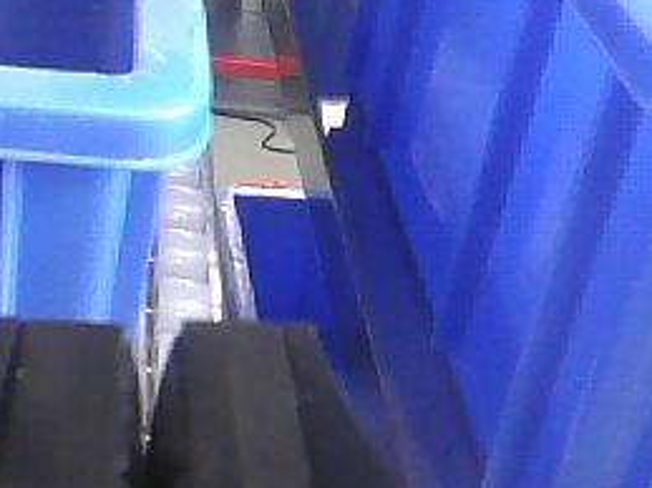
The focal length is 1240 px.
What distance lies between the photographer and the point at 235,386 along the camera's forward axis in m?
0.10

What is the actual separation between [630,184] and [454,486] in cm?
12.5

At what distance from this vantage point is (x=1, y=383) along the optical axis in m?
0.10

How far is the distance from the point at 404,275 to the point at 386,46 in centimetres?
11.0

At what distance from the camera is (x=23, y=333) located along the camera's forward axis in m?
0.11

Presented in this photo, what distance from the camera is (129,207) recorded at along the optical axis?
0.29 metres

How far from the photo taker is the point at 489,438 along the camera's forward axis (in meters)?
0.40

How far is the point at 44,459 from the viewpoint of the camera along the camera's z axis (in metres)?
0.09

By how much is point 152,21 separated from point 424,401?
0.18 metres

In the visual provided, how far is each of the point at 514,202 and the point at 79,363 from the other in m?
0.29

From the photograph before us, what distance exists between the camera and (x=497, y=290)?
402mm

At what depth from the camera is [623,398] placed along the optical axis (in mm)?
332

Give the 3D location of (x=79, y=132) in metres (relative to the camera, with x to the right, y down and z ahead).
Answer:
(-0.051, -0.023, 0.254)

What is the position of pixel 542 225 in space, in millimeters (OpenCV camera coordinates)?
(60, -6, 365)

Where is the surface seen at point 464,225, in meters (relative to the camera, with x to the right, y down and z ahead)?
(0.044, -0.006, 0.416)

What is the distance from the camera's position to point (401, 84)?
0.52m

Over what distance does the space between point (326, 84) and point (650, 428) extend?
293 mm
